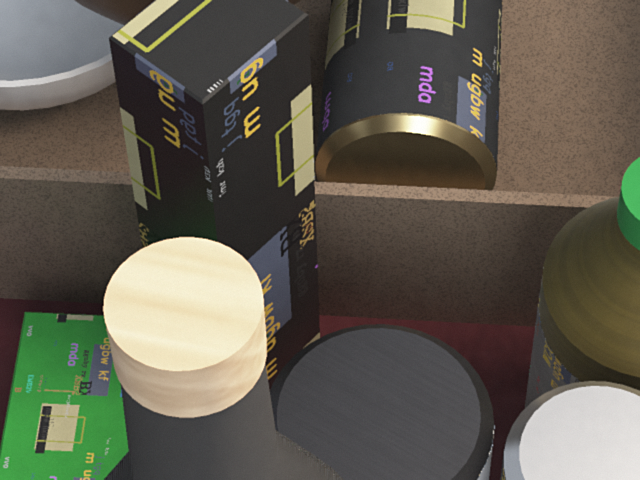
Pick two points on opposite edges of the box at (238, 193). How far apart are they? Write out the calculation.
Real size ~ 5.7 cm
Edge pixels: (134, 197), (314, 191)
Size in the image = sqrt((314 - 134)**2 + (197 - 191)**2) = 180 px
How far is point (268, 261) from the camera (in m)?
0.627
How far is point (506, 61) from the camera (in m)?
0.793
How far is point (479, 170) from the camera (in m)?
0.710
